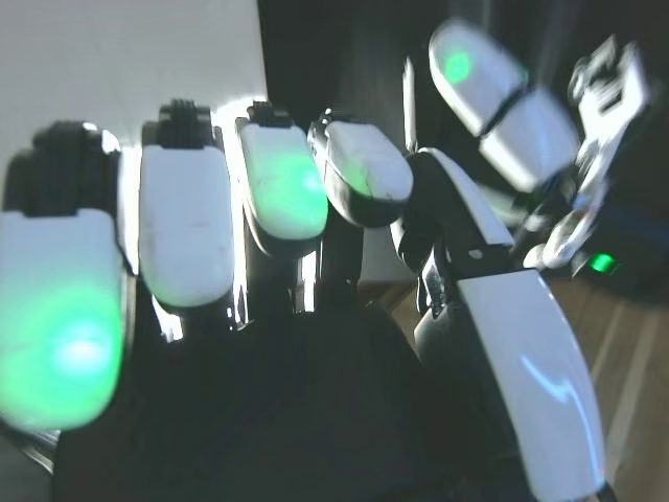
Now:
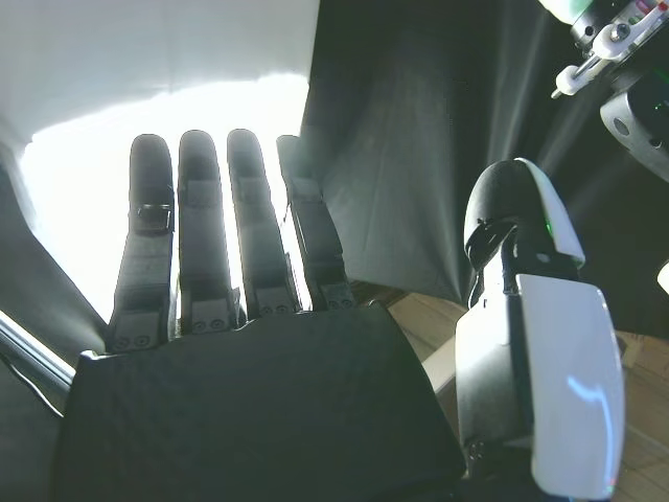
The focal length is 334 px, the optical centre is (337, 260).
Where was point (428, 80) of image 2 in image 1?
[386, 70]
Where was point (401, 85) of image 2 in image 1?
[362, 81]
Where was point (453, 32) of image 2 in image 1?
[401, 18]
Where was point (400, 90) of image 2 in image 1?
[362, 87]
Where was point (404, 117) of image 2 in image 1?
[371, 113]
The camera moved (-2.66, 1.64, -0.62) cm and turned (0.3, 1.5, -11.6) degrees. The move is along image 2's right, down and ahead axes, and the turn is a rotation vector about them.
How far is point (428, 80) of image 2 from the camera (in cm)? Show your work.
Match in image 1: (386, 70)
Lens distortion: small
Without the rotation = (386, 70) rotated by (-0.3, -1.5, 11.6) degrees = (414, 86)
Parallax in x = 414 - 428 = -14 px
Pixels from centre = 414 - 337 = 77 px
Depth = (focal length * move right - pixels from centre * move ahead) / parallax = (334 * (-2.66) - 77 * (-0.62)) / (-14) = (-888.44 - (-47.74)) / (-14) = -840.7 / (-14) = 60.1 cm
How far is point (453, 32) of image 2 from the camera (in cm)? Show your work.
Match in image 1: (401, 18)
Lens distortion: too large to triangulate
Estimated depth ~ 55.5 cm
